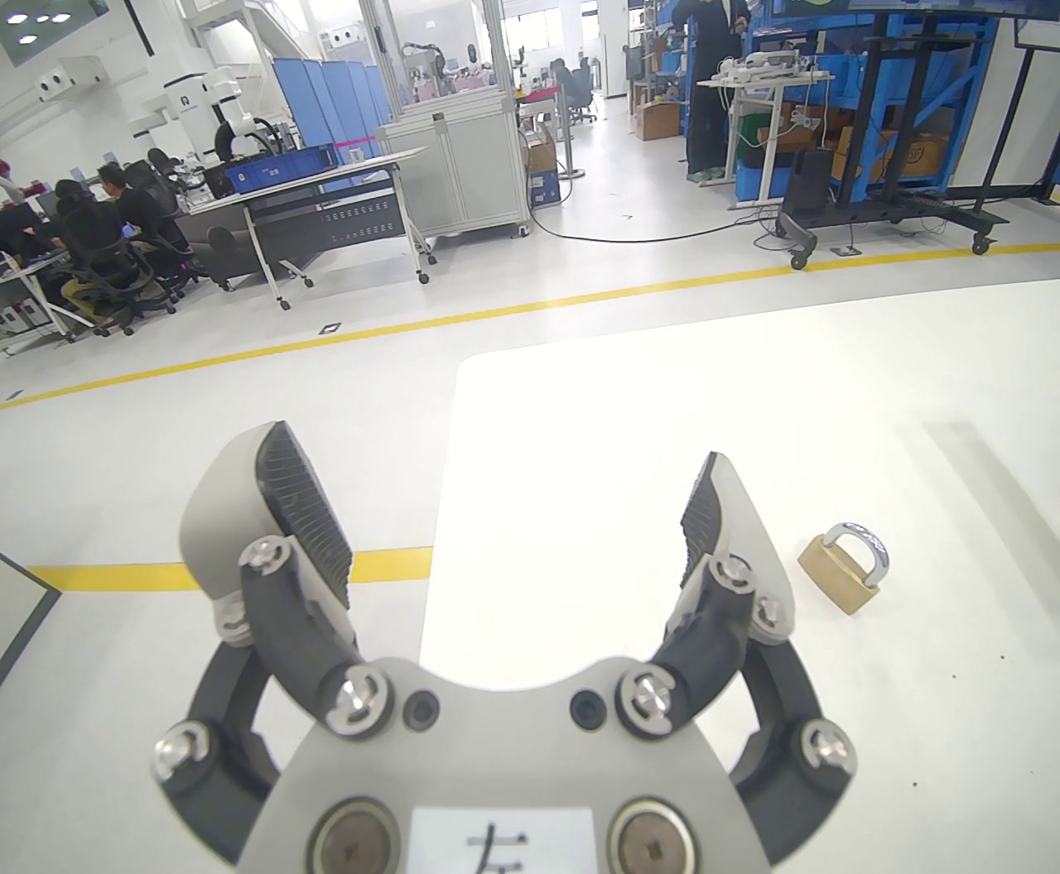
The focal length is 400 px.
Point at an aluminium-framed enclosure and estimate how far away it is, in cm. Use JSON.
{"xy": [464, 165], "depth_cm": 281.8}
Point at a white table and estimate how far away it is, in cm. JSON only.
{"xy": [662, 414], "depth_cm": 40.3}
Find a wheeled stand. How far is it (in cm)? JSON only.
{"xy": [894, 218], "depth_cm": 198.4}
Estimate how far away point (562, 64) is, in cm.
521.5
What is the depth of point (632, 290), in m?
2.131
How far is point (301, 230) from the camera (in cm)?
278.6
